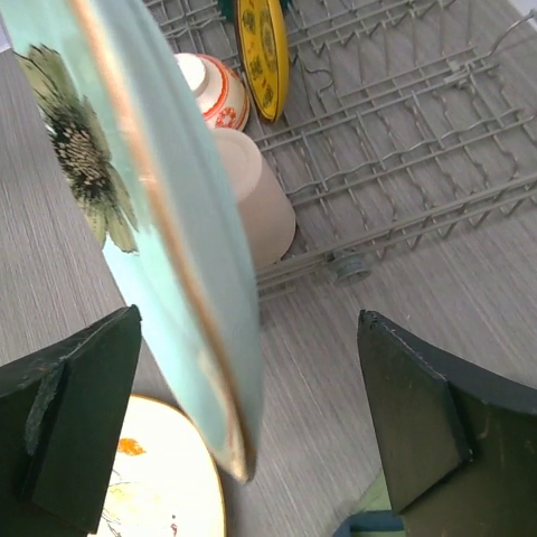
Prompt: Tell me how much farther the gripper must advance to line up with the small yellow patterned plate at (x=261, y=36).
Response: 35.9 centimeters

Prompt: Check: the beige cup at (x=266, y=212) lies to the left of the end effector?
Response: No

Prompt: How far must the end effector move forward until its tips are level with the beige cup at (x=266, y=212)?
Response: 16.0 centimeters

